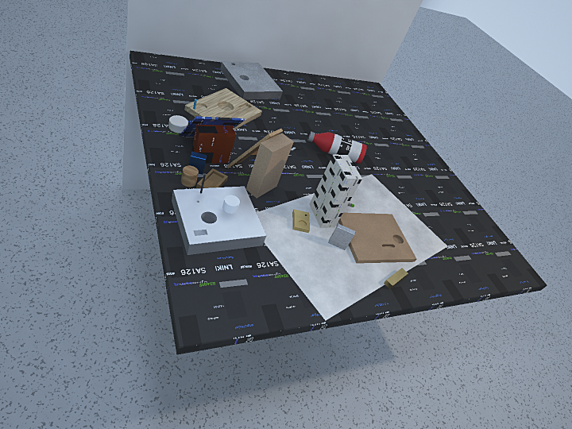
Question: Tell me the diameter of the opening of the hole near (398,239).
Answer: about 0.031 m

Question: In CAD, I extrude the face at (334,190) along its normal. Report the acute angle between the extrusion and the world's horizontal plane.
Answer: about 0 deg

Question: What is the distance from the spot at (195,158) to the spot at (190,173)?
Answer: about 0.049 m

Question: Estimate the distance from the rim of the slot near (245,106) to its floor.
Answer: about 0.009 m

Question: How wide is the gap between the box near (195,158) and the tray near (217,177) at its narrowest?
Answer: about 0.013 m

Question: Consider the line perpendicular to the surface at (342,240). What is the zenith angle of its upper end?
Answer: about 90 deg

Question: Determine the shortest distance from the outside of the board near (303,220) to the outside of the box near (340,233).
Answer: about 0.054 m

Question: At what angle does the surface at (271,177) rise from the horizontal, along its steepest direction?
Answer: about 90 deg

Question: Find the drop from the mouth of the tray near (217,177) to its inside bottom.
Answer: about 0.008 m

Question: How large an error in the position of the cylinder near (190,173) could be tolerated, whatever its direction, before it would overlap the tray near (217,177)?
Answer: about 0.007 m

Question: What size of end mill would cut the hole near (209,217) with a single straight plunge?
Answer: about 0.035 m

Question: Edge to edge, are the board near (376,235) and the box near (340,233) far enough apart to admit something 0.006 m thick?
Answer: yes

